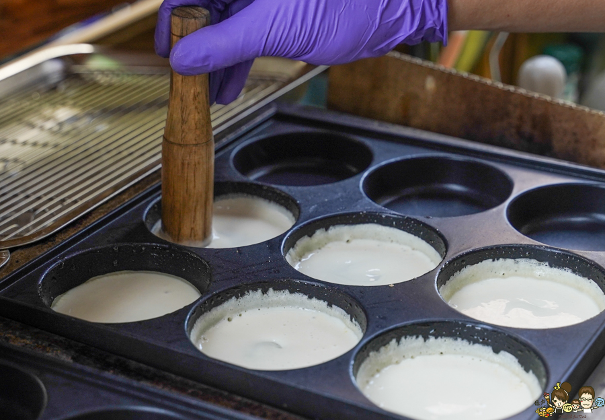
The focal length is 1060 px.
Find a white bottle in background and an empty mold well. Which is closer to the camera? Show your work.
White bottle in background: pixel (543, 76), depth: about 75.4 cm
Empty mold well: pixel (437, 186), depth: about 61.3 cm
Depths: 61.3 < 75.4
Answer: empty mold well
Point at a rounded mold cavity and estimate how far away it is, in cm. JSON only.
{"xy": [277, 324], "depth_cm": 48.9}
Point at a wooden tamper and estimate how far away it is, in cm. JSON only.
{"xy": [188, 146], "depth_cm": 51.2}
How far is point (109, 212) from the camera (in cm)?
53.9
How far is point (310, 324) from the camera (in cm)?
48.9
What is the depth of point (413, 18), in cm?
55.0
